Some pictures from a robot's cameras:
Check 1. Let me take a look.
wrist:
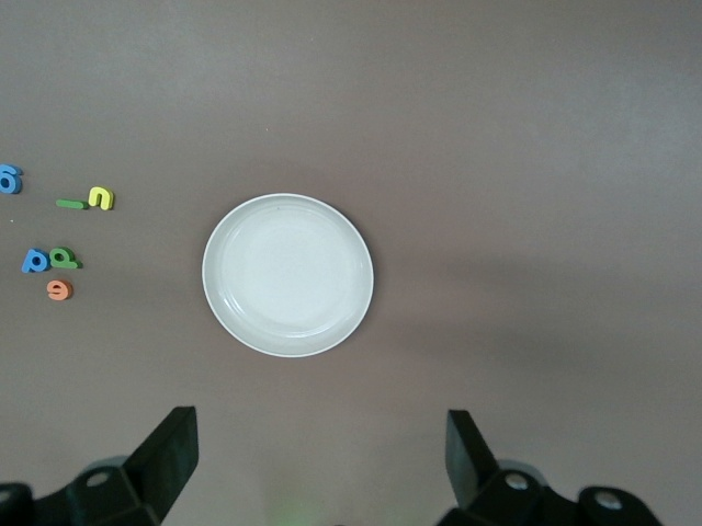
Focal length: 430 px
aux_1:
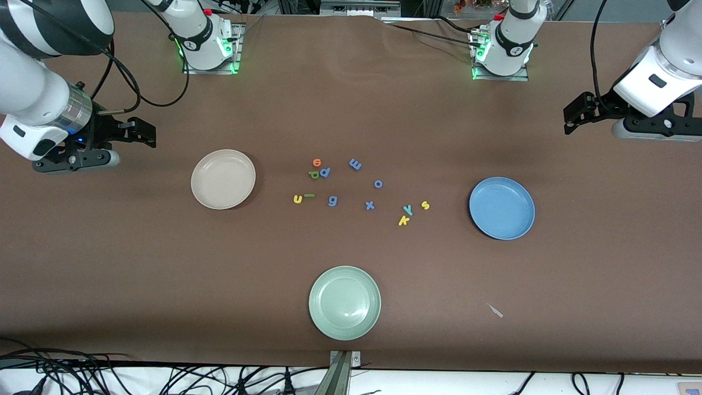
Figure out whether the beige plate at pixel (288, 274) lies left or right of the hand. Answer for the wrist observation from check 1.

Should be left.

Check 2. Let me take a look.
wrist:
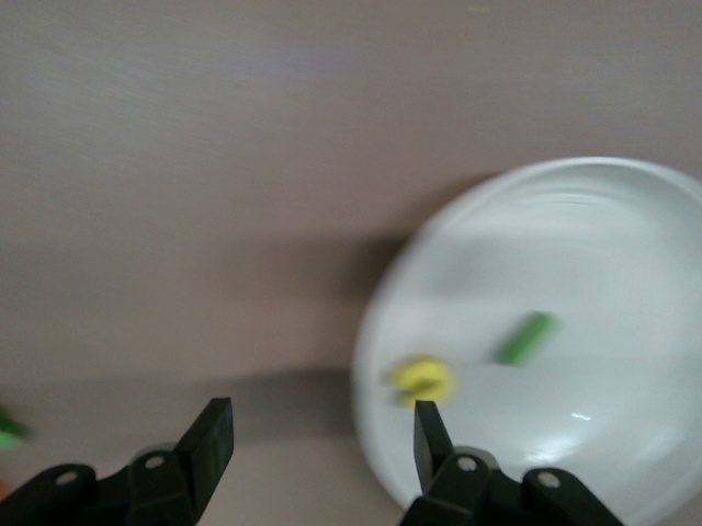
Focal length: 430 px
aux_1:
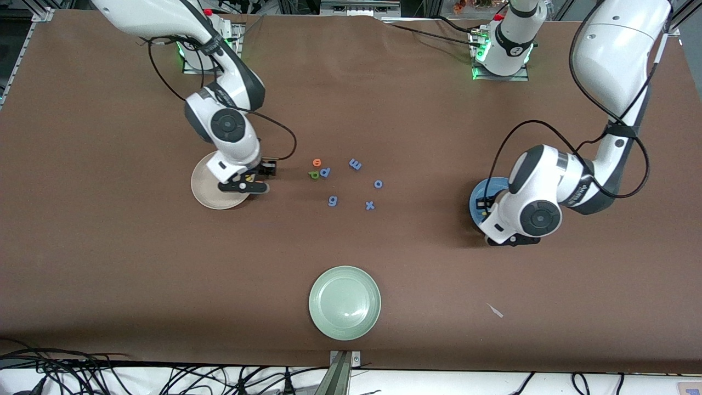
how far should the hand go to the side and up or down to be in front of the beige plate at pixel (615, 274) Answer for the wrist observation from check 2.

Adjust 14.1 centimeters right and 4.9 centimeters up.

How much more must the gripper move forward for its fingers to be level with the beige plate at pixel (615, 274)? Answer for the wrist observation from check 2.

Approximately 5.0 centimeters.

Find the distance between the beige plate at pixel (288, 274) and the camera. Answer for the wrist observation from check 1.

Roughly 51.3 centimeters.

